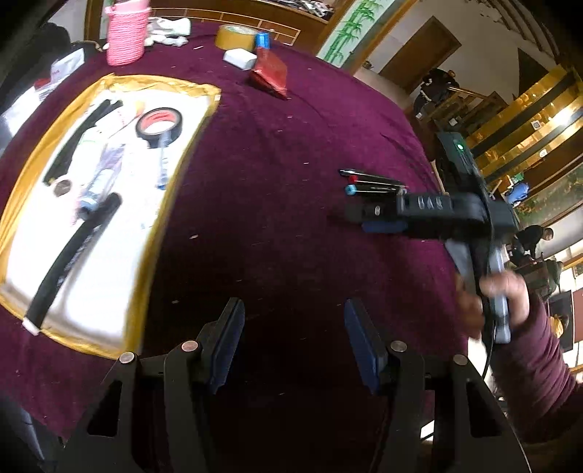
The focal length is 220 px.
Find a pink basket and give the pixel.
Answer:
(125,32)

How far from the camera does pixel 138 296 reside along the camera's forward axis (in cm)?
12.4

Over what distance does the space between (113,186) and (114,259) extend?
7.6 cm

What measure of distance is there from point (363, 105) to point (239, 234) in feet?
1.597

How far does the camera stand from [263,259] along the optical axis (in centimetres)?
21.5

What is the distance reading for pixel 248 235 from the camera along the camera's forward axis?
21.7cm

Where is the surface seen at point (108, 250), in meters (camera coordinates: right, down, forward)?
(-0.158, 0.004, 0.145)

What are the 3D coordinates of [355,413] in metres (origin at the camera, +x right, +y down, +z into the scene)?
(0.070, 0.186, 0.190)

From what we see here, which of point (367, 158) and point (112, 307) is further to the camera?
point (367, 158)

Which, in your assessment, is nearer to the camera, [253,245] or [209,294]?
[209,294]

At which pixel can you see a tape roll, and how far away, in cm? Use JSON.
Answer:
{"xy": [159, 123], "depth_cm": 19.7}

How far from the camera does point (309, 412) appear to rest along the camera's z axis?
175mm

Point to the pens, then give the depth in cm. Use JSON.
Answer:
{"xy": [371, 183], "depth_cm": 31.9}

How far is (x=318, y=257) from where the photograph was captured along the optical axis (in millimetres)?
243

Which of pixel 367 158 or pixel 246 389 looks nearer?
pixel 246 389

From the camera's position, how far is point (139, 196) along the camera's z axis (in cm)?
17.2

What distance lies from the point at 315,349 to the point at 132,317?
0.164 meters

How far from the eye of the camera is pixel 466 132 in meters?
2.146

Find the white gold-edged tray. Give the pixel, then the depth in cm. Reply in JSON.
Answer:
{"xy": [103, 291], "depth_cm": 13.2}

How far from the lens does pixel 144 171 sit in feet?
0.599

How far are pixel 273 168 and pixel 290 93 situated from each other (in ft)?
0.690
